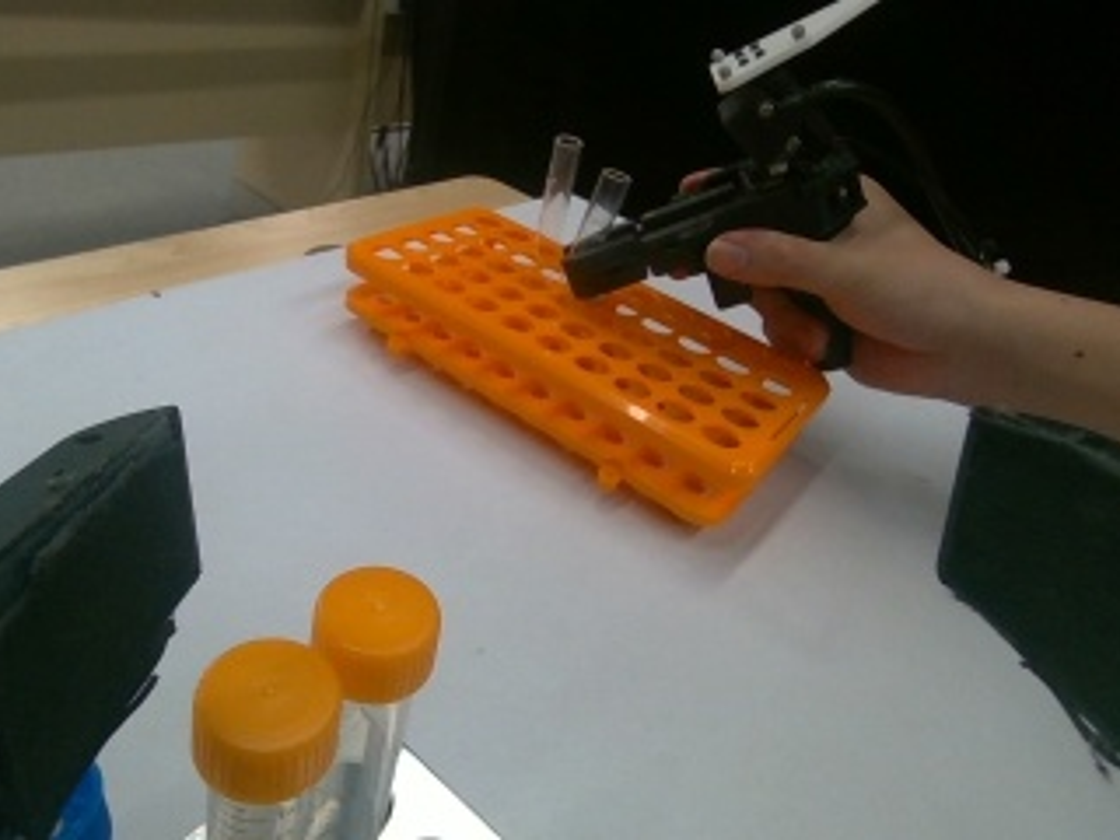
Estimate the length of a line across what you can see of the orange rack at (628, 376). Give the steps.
Real span ≈ 24.0 cm
Opposite edges: (352, 249), (775, 461)
Span in the image = √((775 − 352)² + (461 − 249)²) = 473 px
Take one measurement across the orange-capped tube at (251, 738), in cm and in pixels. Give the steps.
Real span ≈ 1.9 cm
Opposite edges: (194, 738), (337, 738)
Span in the image = 337 − 194 = 143 px
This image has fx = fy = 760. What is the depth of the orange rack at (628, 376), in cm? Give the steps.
Depth = focal length × real span ÷ span in the image = 760 × 24.0 ÷ 473 = 38.6 cm
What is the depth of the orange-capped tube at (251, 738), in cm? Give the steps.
Depth = focal length × real span ÷ span in the image = 760 × 1.9 ÷ 143 = 10.1 cm
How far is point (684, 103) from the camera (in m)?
1.23
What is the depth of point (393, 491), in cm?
33.7
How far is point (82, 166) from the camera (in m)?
2.17
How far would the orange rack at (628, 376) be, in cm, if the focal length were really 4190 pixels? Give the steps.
Depth = focal length × real span ÷ span in the image = 4190 × 24.0 ÷ 473 = 212.6 cm
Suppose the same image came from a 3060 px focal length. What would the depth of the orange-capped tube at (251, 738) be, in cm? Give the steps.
Depth = focal length × real span ÷ span in the image = 3060 × 1.9 ÷ 143 = 40.7 cm
